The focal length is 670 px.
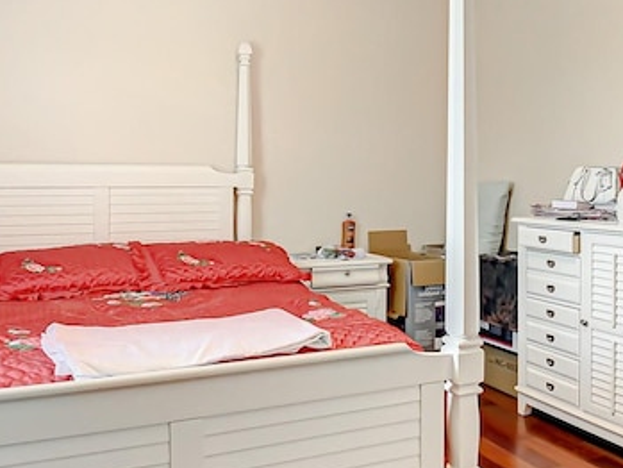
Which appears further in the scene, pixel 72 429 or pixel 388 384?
pixel 388 384

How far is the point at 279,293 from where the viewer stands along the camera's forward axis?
2.85 metres

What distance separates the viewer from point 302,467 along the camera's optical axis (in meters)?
1.72

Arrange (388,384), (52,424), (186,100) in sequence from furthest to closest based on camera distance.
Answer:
(186,100), (388,384), (52,424)

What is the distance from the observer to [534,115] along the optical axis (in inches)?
154

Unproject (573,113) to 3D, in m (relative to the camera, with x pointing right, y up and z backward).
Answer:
(1.44, 0.66, -3.61)

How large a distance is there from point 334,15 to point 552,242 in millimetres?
1891

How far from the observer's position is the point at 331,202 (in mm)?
4050

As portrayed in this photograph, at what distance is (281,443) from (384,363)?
338mm

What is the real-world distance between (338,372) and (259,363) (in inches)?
8.5

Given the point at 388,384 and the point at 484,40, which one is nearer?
the point at 388,384

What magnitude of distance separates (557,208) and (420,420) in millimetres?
1817

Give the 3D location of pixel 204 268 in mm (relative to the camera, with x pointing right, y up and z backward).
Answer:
(-485, -158, -3096)

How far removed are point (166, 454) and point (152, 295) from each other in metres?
1.33

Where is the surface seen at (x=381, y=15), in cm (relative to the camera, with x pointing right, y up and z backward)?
(44, 137, -414)

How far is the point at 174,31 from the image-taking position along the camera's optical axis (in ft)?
12.0

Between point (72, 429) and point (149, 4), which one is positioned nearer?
point (72, 429)

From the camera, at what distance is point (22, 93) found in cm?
339

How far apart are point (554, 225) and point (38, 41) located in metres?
2.69

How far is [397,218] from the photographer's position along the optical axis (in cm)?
424

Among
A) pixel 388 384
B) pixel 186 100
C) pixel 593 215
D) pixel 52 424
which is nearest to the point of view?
pixel 52 424

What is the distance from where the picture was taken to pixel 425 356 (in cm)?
183

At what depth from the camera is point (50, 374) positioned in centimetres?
165
